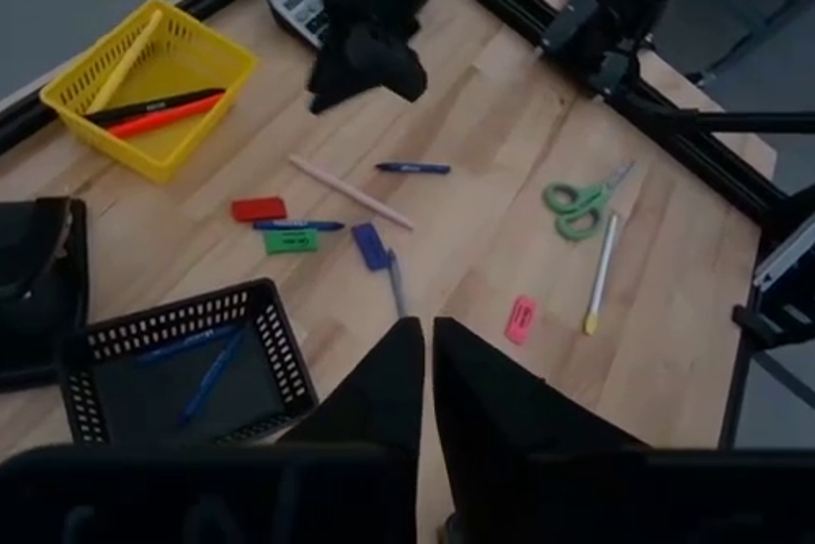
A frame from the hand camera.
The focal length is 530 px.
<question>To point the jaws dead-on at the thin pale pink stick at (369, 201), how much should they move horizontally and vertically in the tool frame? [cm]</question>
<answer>left 2.8 / down 7.8</answer>
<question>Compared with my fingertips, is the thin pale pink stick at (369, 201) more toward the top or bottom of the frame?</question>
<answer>Top</answer>
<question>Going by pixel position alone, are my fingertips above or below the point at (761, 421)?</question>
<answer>Above</answer>
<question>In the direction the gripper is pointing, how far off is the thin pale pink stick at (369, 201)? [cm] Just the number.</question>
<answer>42.8</answer>
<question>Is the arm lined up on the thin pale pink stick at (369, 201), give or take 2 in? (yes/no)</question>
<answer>No</answer>
